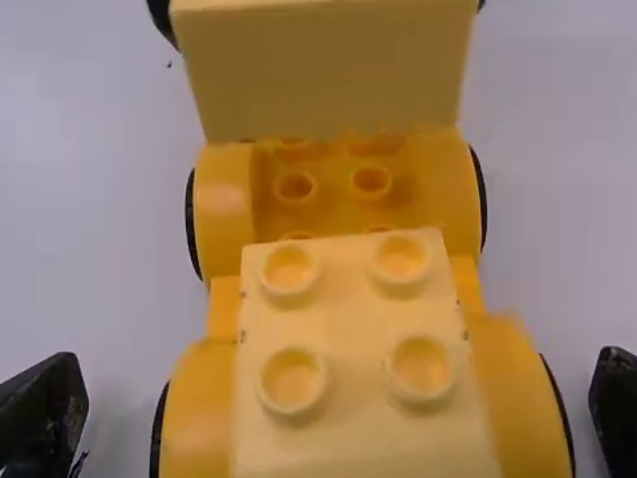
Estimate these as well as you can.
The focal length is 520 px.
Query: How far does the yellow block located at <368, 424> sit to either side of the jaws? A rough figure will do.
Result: 4 mm right, approximately.
